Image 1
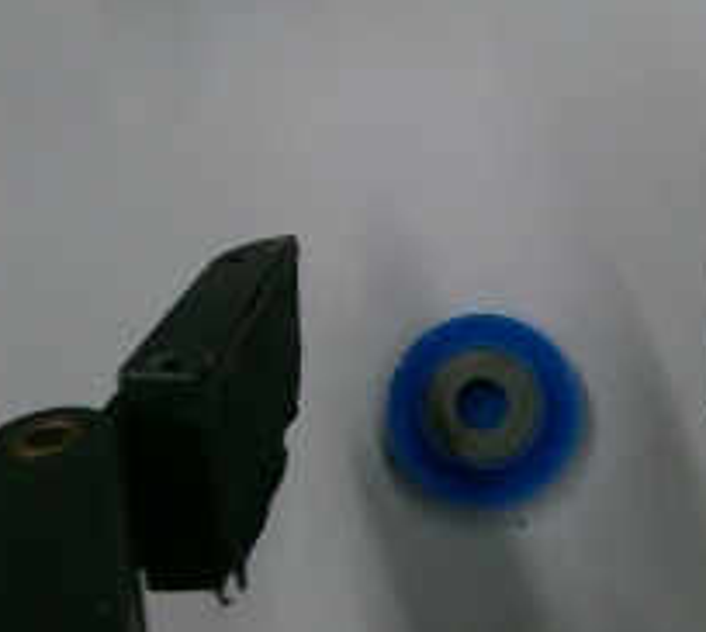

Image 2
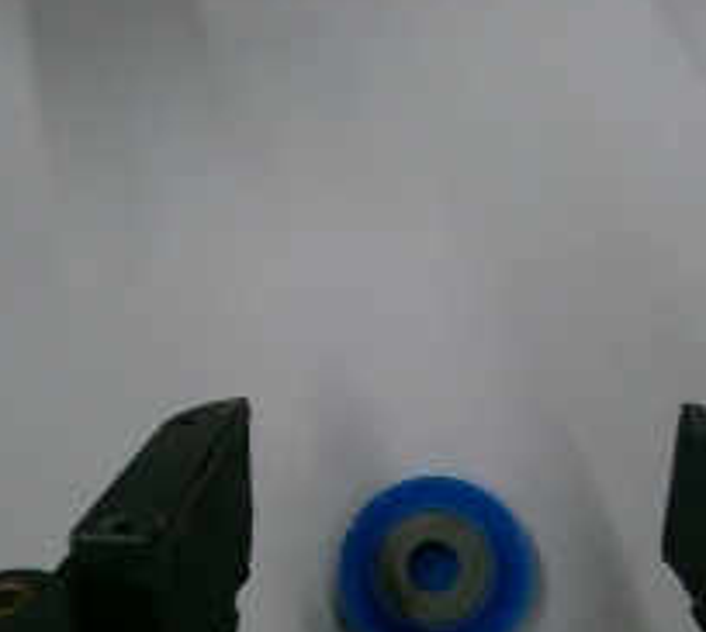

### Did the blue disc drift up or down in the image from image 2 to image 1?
up

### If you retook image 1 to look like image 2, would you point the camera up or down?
up

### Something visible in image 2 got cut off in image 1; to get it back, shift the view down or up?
up

